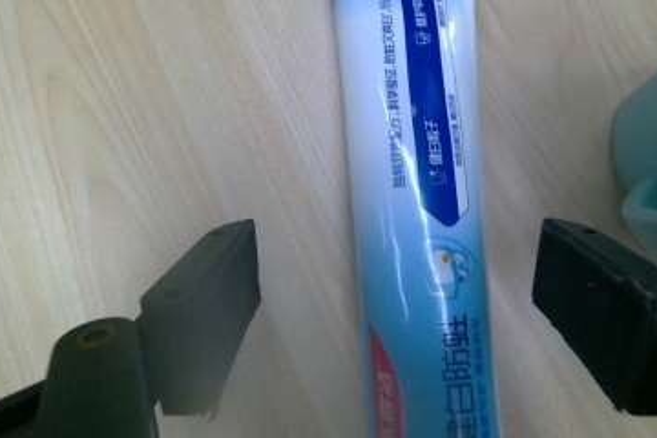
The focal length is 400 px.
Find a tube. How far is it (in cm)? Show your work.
Position in the image: (406, 39)
Opposite edges: (355, 222), (480, 214)
Apparent size = sqrt((480 - 355)^2 + (222 - 214)^2) = 125 px
True size ≈ 3.5 cm
Depth = focal length * true size / apparent size = 400 * 3.5 / 125 = 11.2 cm
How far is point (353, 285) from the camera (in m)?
0.136
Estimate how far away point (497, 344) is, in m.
0.135
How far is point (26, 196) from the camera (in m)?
0.138
